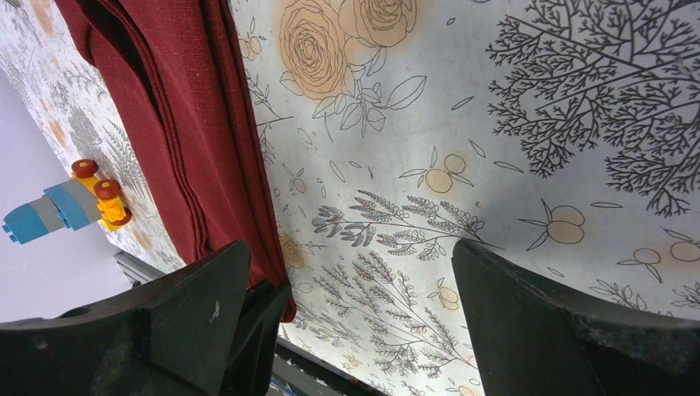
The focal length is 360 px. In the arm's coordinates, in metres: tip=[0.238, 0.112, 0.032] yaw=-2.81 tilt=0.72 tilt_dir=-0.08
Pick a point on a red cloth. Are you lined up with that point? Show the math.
Red cloth: pixel (158, 44)
Going straight down, the gripper lands at: (391, 213)
Error right in the image ≈ -0.148 m
Error up in the image ≈ 0.061 m
Image right, in the arm's axes = (cos(yaw), sin(yaw)) = (cos(-2.81), sin(-2.81)) = (-0.946, -0.326)
Image up, in the arm's axes = (-sin(yaw), cos(yaw)) = (0.326, -0.946)
Move = error right * image right + error up * image up = -0.148 * (-0.946, -0.326) + 0.061 * (0.326, -0.946) = (0.160, -0.009) m
Goal = tip + move = (0.238, 0.112) + (0.160, -0.009) = (0.398, 0.103) m
Distance to move = sqrt(0.160^2 + (-0.009)^2) = 0.160 m
Lined up (within 0.02 m)? 0.160 >= 0.02, so no
